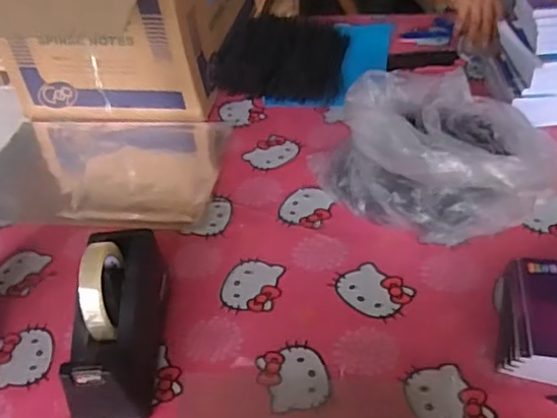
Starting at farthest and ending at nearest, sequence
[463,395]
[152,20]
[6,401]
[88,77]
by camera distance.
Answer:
[88,77] > [152,20] > [6,401] > [463,395]

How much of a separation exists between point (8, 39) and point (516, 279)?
0.860 meters

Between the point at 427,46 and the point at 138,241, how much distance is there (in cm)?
74.8

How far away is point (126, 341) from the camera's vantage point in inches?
24.54

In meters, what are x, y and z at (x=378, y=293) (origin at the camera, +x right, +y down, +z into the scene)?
(0.119, 0.100, 0.728)

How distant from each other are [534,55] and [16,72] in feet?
2.783

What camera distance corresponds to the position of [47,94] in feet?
3.573

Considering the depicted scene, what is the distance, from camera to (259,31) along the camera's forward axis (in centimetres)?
116.3

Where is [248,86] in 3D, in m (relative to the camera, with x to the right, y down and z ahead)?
(-0.052, -0.211, 1.065)

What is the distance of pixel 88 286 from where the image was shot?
623 millimetres

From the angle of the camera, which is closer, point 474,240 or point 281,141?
point 474,240

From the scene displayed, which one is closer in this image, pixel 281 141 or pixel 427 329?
pixel 427 329

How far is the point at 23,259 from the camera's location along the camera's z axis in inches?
32.83

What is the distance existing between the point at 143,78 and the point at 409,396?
2.182ft

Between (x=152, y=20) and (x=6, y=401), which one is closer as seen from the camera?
(x=6, y=401)

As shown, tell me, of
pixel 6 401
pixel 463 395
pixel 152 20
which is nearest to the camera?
pixel 463 395

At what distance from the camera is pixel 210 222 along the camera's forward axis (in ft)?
2.799

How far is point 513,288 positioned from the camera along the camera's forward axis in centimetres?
65.8

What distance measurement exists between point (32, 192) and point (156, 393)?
570 mm

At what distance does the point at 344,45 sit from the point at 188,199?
420 mm

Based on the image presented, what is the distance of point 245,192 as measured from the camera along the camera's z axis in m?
0.900

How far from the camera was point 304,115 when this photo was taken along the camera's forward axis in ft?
3.426

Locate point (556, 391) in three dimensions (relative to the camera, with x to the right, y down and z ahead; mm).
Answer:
(277, 181, 609)
